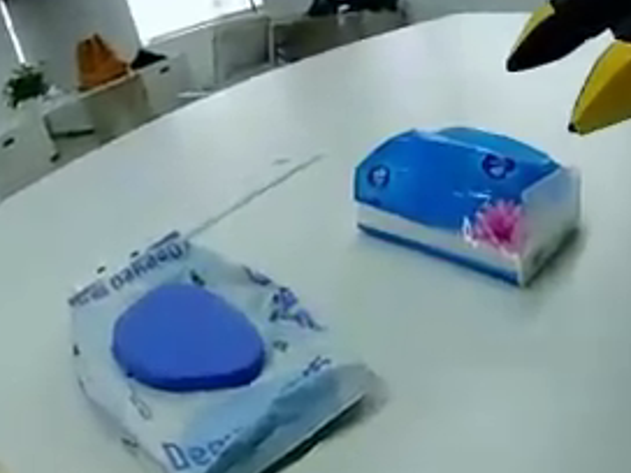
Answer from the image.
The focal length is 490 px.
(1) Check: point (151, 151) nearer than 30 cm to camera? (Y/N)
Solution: N
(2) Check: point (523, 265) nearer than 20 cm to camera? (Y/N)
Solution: N
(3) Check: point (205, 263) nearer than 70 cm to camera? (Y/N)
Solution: Y
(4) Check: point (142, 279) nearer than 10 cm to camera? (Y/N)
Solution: N
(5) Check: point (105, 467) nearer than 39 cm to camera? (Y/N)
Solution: Y
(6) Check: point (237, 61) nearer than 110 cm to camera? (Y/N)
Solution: N
